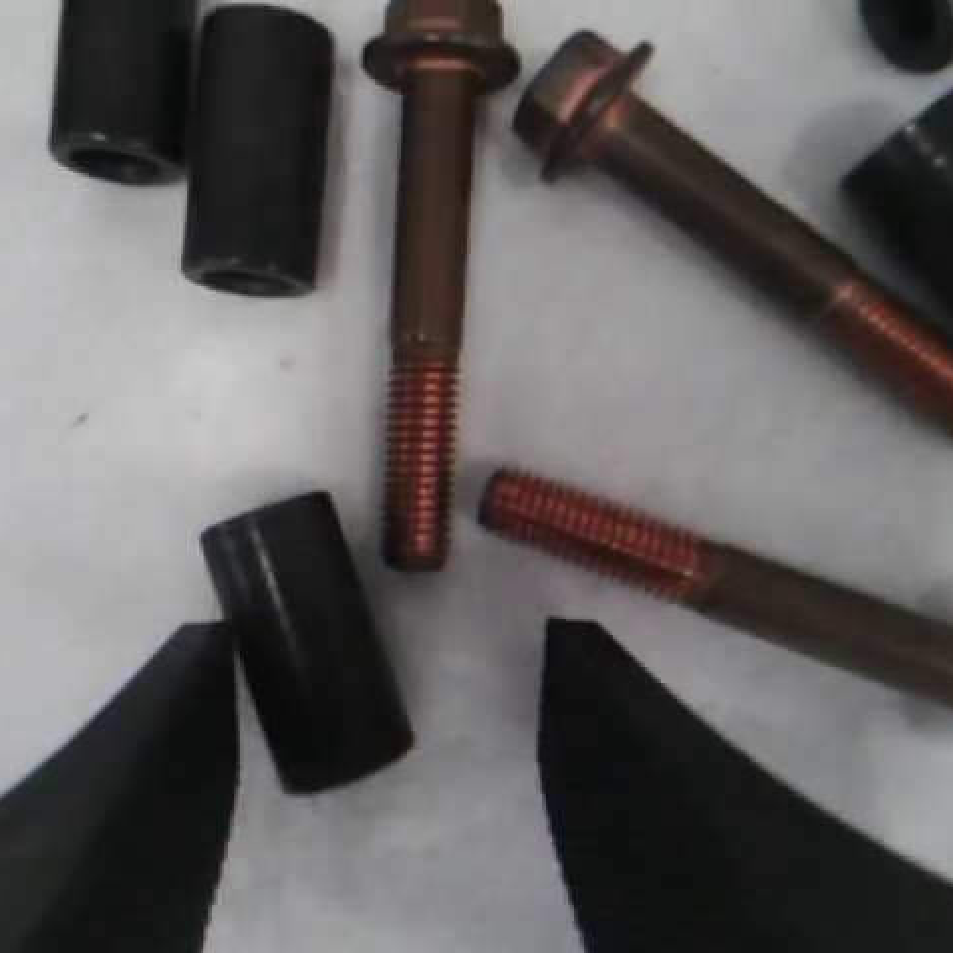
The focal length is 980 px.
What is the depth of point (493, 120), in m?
0.141
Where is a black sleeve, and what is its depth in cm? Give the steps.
Position in the image: (306, 644)
Edges: (262, 509), (355, 781)
Size in pixels = √((355 − 262)² + (781 − 509)²) = 287 px
True size ≈ 3.4 cm
Depth = focal length × true size ÷ size in pixels = 980 × 3.4 ÷ 287 = 11.6 cm
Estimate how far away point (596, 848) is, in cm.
9.5
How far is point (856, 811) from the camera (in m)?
0.130
